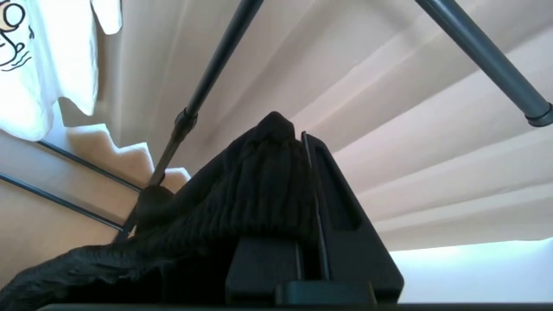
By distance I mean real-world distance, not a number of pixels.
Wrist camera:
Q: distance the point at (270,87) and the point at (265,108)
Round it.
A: Around 0.07 m.
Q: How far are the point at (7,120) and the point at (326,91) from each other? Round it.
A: Around 0.77 m.
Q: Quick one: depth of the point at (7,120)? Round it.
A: Around 0.67 m.
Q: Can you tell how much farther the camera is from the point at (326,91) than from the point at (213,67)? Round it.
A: Around 0.24 m.
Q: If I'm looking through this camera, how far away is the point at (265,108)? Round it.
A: Around 0.75 m.
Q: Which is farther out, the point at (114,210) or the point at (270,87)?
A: The point at (114,210).
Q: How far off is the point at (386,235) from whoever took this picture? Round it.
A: Around 1.13 m.
